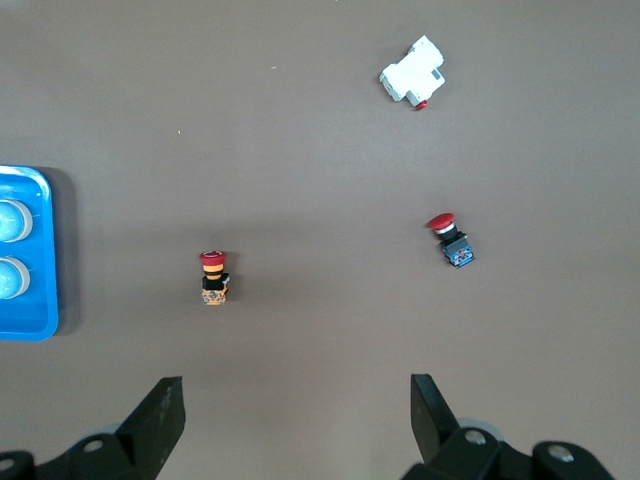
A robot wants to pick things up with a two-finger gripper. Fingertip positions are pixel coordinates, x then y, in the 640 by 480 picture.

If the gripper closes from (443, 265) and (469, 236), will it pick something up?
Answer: Yes

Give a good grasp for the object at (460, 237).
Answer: [[433, 248], [467, 229]]

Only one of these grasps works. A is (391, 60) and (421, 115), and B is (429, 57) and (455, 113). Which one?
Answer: A

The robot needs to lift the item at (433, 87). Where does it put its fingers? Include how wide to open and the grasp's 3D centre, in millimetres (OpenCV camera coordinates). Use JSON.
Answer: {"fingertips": [[394, 57], [434, 100]], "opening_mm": 84, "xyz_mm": [131, -230, 547]}

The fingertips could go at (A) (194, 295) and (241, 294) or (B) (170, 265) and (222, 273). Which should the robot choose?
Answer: A

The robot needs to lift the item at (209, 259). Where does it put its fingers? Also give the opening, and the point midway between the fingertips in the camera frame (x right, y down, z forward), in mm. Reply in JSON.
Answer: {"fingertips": [[199, 275], [237, 275]], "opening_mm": 59, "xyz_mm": [-160, 53, 594]}

